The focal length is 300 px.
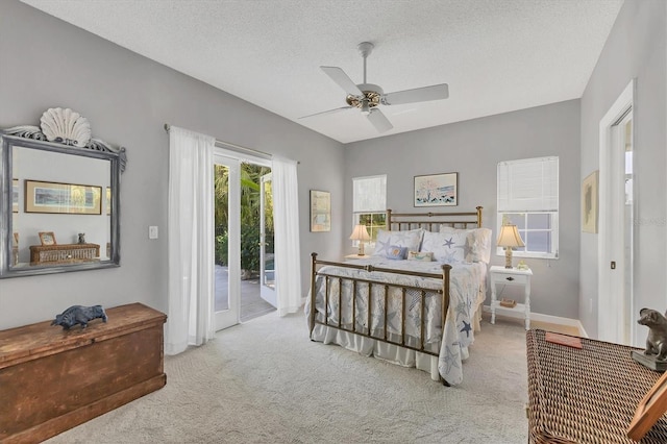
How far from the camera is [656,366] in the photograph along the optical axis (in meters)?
1.05

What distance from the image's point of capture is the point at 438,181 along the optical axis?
468 cm

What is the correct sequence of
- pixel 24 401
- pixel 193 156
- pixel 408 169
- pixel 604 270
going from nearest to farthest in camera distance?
pixel 24 401 < pixel 604 270 < pixel 193 156 < pixel 408 169

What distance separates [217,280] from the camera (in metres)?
3.76

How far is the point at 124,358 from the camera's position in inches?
85.7

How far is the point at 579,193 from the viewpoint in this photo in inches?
145

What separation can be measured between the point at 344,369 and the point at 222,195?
8.41ft

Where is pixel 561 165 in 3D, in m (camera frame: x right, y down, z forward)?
(2.91, -0.73, 3.80)

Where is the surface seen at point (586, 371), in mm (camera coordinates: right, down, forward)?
(900, 532, 1060)

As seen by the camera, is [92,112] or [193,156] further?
[193,156]

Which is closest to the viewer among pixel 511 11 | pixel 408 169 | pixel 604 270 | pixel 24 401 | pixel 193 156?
pixel 24 401

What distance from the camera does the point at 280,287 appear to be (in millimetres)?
4195

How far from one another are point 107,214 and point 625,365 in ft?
11.1

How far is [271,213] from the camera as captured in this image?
15.2ft

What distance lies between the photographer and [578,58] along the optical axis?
2764mm

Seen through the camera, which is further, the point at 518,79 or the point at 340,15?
the point at 518,79

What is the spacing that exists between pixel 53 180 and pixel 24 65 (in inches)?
32.6

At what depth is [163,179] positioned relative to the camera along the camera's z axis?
294 centimetres

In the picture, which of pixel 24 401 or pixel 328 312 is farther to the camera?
pixel 328 312

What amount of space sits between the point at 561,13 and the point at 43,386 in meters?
4.28

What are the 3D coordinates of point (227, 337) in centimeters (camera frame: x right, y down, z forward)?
(-120, 131, 338)

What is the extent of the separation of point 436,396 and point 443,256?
189 centimetres

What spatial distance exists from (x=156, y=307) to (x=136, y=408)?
0.97m
